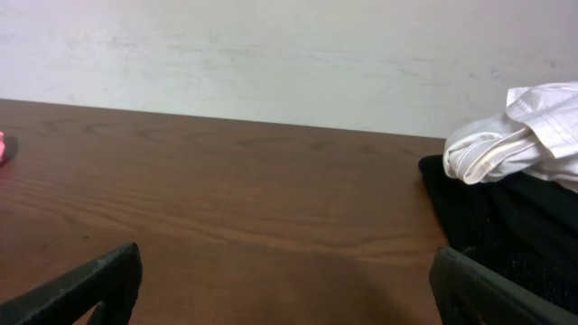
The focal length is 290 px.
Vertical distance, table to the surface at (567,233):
7.9 cm.
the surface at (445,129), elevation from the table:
1.9 cm.
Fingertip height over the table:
16.9 cm.
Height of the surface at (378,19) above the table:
21.1 cm.
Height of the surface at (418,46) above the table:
17.2 cm.
